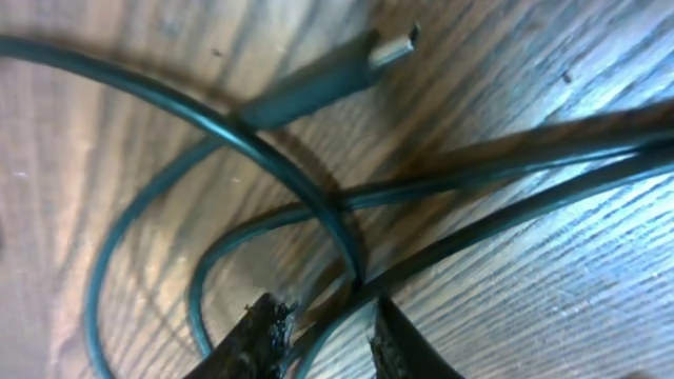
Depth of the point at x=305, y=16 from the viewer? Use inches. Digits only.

2.5

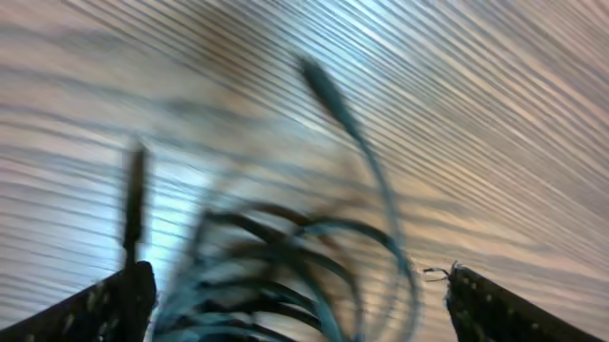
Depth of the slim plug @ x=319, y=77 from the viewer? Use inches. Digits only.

5.3

